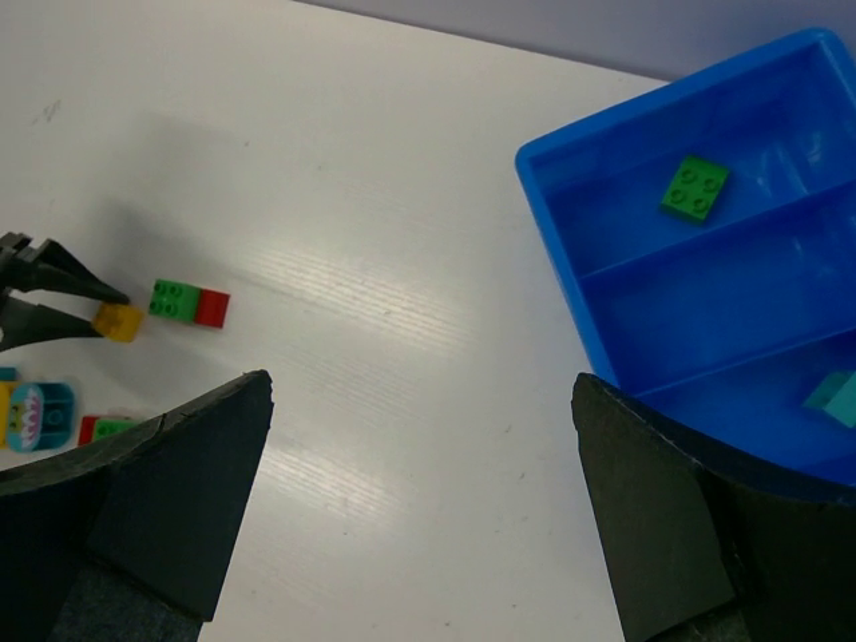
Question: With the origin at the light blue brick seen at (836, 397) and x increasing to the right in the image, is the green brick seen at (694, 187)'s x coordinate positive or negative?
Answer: Negative.

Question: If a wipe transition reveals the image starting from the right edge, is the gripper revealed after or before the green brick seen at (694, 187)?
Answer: After.

